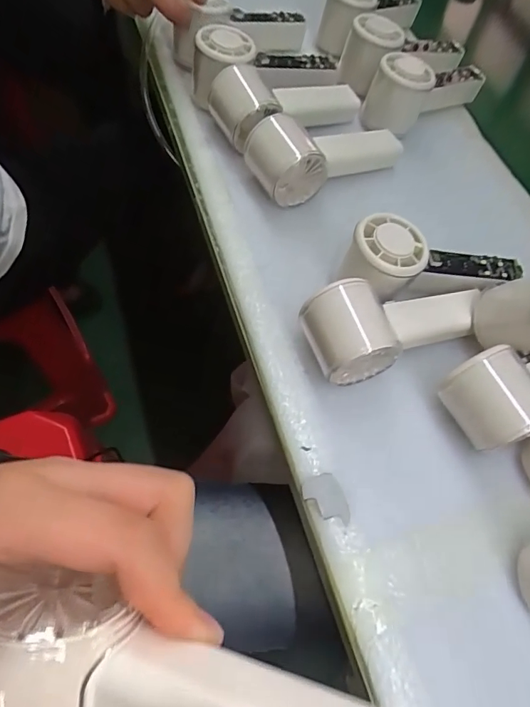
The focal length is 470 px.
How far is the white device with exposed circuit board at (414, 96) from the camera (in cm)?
50.2
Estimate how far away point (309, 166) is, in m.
0.410
